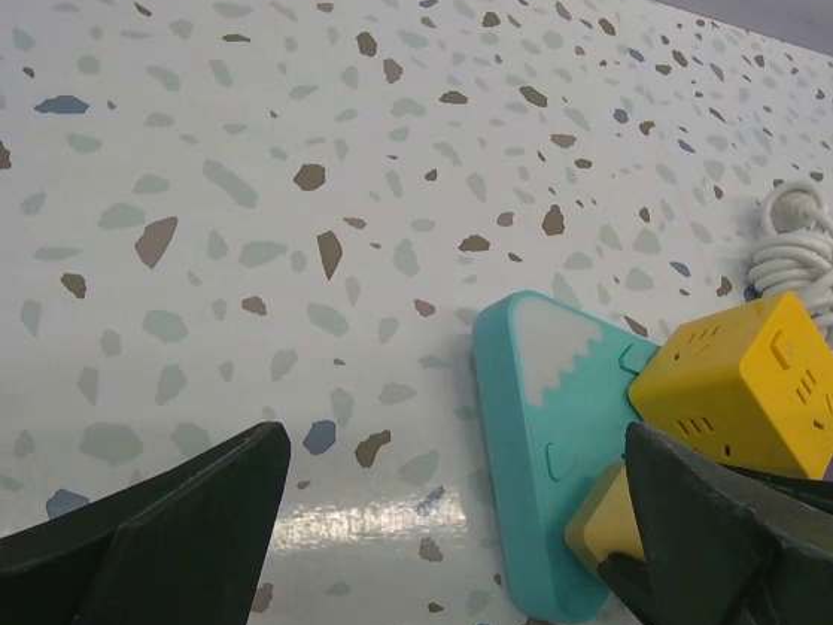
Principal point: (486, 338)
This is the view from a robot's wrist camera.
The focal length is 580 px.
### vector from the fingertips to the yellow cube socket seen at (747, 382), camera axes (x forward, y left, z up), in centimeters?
(6.2, -10.3, 0.9)

